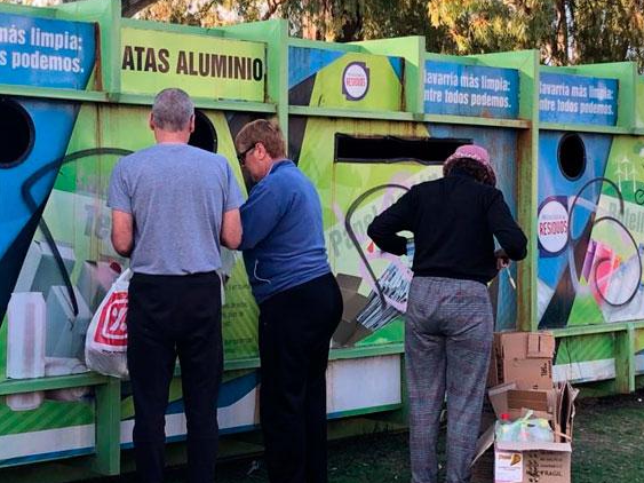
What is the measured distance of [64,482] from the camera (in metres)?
6.07

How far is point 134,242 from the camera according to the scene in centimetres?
537

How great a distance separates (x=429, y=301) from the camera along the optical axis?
234 inches

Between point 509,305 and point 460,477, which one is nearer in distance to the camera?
point 460,477

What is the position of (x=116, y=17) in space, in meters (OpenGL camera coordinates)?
(-0.94, 1.02, -5.77)

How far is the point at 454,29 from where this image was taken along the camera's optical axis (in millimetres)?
21591

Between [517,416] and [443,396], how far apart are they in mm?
432

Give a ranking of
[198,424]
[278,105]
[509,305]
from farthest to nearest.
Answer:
1. [509,305]
2. [278,105]
3. [198,424]

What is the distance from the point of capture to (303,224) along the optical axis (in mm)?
5757

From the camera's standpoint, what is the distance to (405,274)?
7.35 metres

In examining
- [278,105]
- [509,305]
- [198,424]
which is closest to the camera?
[198,424]

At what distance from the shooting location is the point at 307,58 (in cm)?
674

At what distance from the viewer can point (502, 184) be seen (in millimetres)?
7900

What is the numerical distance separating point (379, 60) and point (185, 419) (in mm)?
2449

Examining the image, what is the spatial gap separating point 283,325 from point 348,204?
4.73 ft

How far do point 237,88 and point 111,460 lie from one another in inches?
77.1

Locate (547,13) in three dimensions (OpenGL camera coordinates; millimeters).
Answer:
(3774, 3823, -21315)

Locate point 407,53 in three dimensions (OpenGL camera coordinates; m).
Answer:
(0.49, 1.08, -7.31)

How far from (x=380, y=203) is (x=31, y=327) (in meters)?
2.36

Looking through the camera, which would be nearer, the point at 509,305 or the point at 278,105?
the point at 278,105

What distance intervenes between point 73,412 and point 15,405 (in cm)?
32

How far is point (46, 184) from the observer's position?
5.62 meters

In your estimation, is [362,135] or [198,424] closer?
[198,424]
